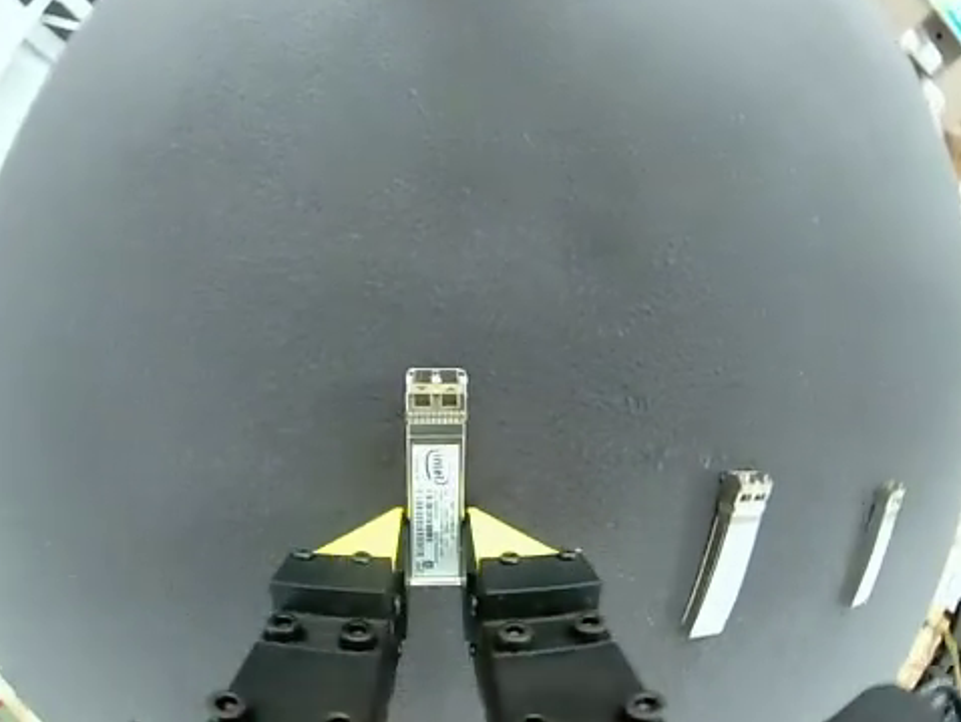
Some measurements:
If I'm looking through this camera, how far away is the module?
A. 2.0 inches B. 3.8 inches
B.
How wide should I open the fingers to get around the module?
0.5 inches.
